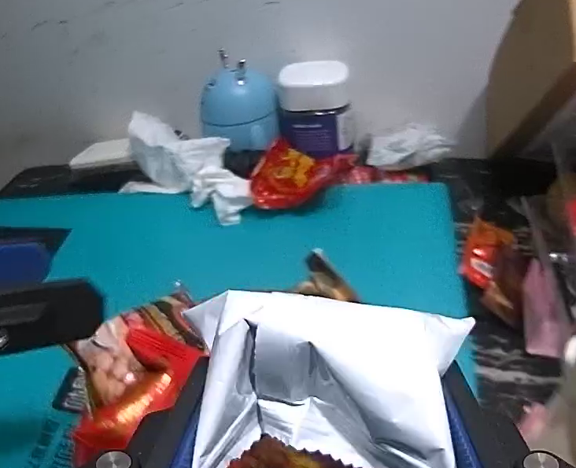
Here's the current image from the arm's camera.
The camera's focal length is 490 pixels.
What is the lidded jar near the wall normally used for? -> It is normally used for storing things and keeping them closed in.
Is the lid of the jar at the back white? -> Yes, it is white.
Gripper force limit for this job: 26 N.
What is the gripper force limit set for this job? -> The gripper force limit is 26 N.
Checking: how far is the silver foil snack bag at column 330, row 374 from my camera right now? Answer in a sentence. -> I'd estimate 9.0 centimetres.
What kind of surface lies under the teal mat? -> A dark, marbled surface
